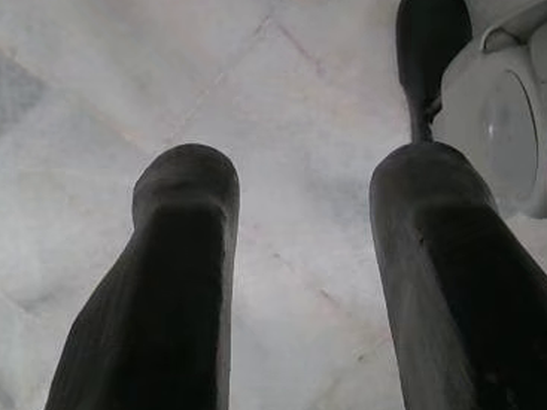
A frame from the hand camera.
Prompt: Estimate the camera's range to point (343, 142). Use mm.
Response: roughly 585 mm

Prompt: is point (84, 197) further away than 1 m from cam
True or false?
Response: false

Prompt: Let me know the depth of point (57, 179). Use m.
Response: roughly 0.618 m

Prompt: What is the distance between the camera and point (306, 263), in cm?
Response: roughly 62.8 cm

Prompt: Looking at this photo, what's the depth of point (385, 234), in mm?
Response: roughly 94 mm

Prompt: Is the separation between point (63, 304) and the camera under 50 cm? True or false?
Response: false

